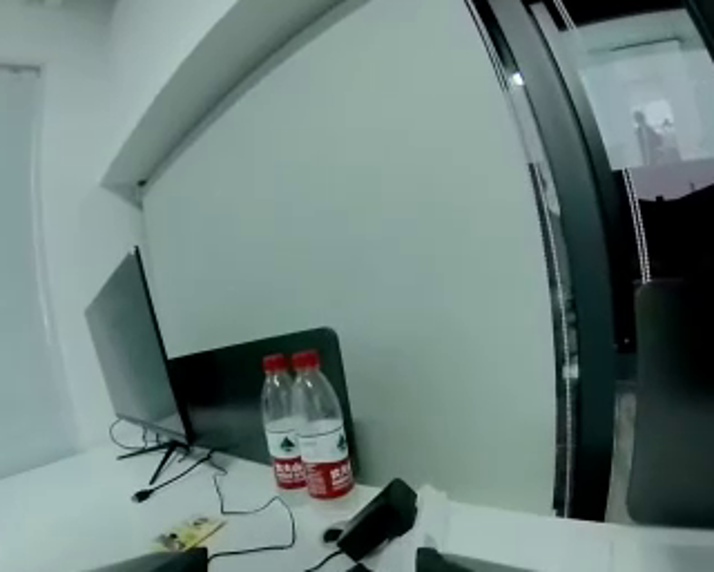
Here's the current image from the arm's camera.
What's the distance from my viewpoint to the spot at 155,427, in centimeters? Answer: About 60 cm.
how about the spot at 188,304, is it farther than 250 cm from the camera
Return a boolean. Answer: False
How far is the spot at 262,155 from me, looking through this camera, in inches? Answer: About 33 in.
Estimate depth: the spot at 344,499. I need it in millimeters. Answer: About 365 mm.
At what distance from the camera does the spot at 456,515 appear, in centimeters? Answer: About 34 cm.
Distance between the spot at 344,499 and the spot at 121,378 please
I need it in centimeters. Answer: About 67 cm.
